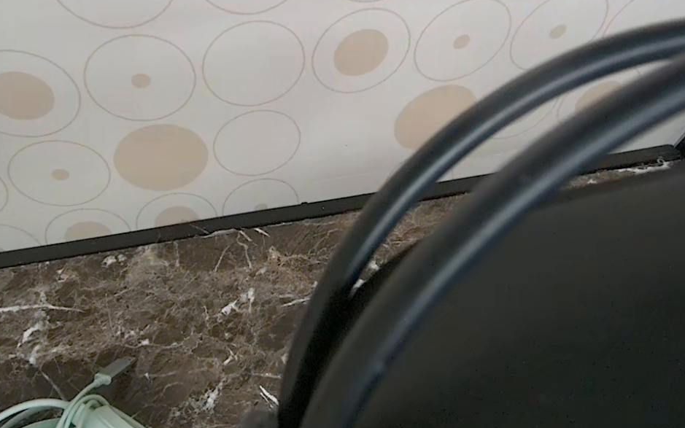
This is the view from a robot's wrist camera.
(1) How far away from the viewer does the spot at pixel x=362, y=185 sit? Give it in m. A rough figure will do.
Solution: 0.68m.
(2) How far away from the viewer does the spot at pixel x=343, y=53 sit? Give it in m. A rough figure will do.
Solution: 0.49m.
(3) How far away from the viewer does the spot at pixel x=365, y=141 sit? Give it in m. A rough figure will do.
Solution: 0.61m.
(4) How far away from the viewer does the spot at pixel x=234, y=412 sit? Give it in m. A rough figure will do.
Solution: 0.51m.
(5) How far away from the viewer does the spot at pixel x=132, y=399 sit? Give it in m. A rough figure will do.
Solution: 0.50m.
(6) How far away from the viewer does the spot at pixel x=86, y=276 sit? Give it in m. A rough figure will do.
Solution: 0.56m.
